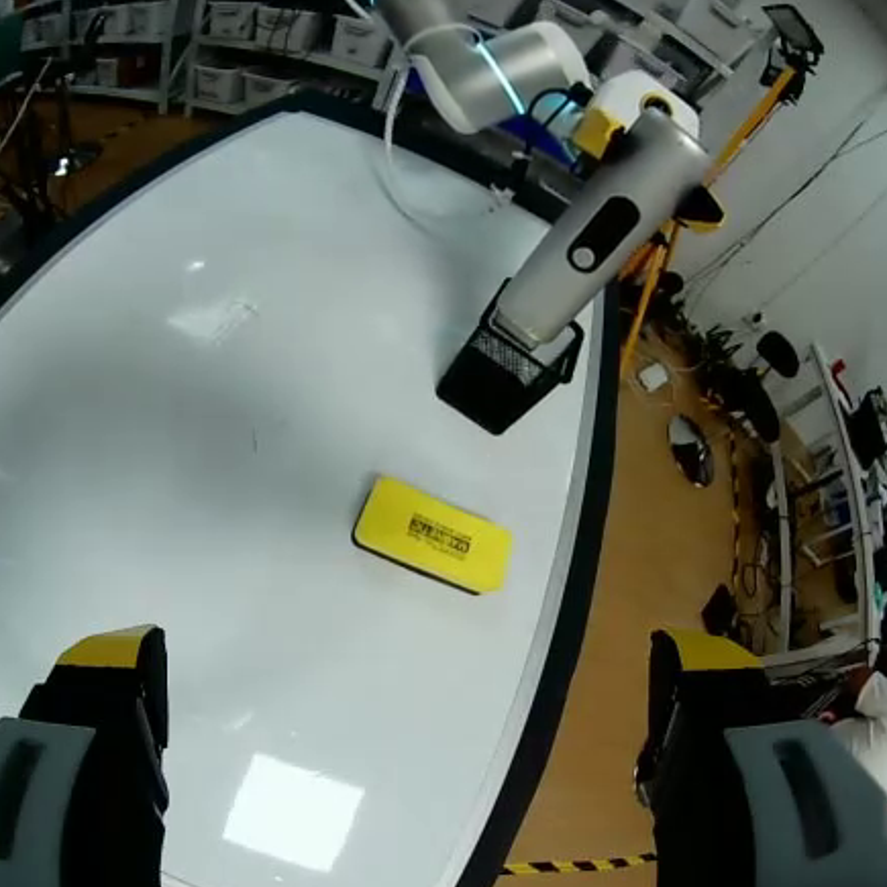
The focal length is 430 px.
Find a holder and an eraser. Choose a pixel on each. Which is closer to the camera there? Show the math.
Holder: pixel (510, 370), depth ≈ 32.3 cm
Eraser: pixel (433, 535), depth ≈ 29.1 cm
Depths: 29.1 < 32.3
Closer to the camera: eraser
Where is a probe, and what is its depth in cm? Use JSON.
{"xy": [612, 219], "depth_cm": 19.0}
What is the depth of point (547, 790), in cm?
93.3
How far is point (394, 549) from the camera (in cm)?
28.1
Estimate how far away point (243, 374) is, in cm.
32.1
